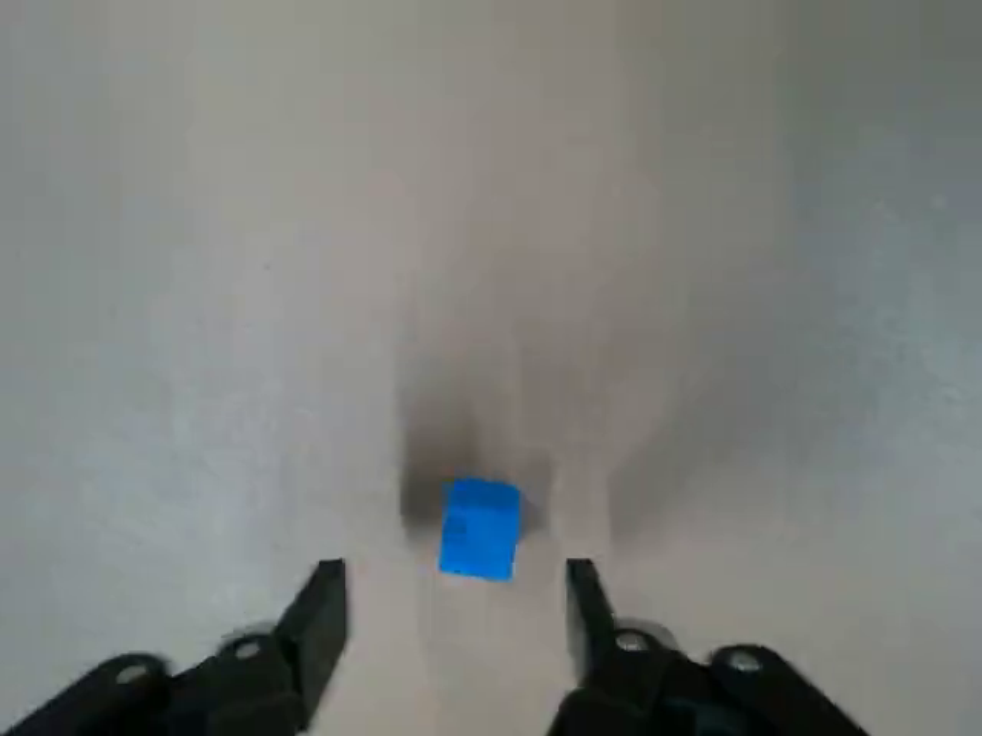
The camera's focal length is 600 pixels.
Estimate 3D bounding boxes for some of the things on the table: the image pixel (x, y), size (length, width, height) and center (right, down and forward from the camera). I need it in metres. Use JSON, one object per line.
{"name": "blue cube", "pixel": [481, 534], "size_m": [0.020, 0.019, 0.025], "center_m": [-0.003, 0.042, 0.163]}

